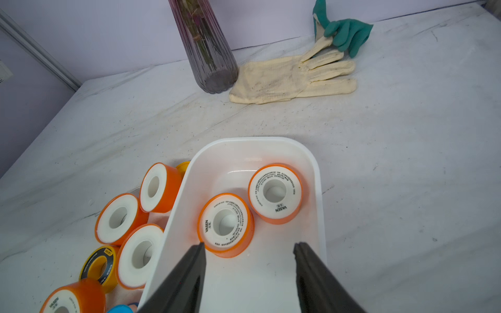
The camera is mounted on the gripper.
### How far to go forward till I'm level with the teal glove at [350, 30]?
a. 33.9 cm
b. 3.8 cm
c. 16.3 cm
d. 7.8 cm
a.

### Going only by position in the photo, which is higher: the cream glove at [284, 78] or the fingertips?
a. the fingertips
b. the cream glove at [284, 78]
b.

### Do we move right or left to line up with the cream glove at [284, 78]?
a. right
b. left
a.

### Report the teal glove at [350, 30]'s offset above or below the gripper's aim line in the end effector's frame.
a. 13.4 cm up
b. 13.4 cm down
a.

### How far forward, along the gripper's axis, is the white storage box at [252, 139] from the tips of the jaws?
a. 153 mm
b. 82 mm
a.

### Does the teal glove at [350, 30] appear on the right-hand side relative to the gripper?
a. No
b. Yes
b.

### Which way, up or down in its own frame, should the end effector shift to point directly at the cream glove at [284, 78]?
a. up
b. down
a.

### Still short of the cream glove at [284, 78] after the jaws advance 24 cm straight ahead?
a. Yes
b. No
a.

